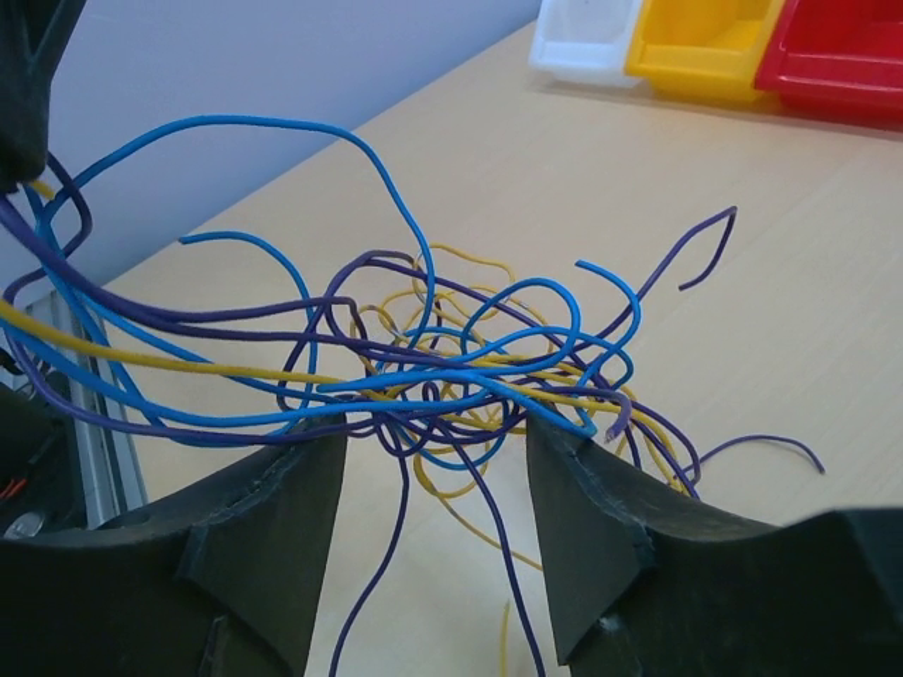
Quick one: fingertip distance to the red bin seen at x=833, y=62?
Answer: 412 mm
